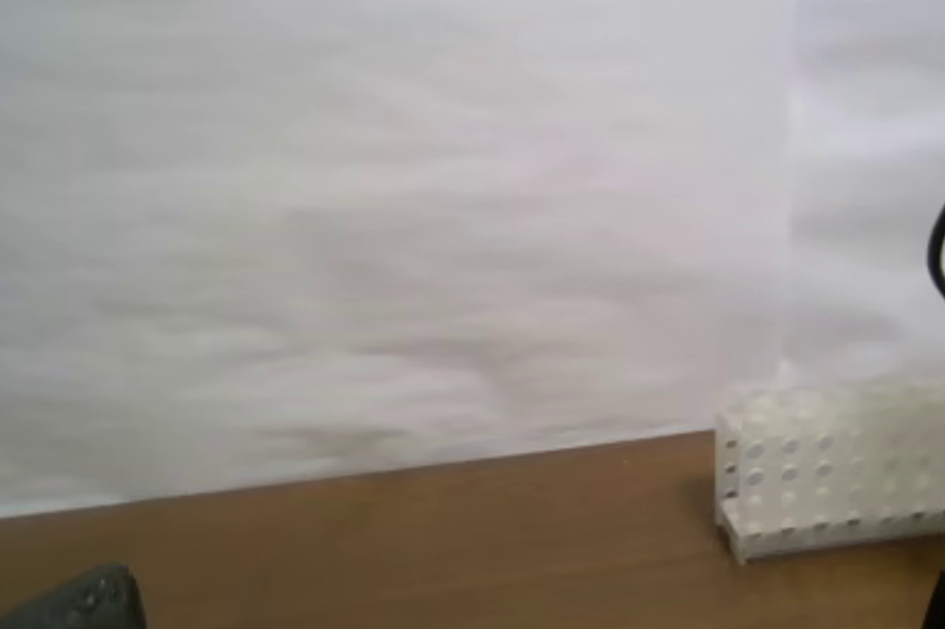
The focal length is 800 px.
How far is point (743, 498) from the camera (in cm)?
50.9
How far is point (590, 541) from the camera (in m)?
0.555
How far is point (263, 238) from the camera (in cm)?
59.2
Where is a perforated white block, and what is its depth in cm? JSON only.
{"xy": [859, 466], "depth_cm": 51.0}
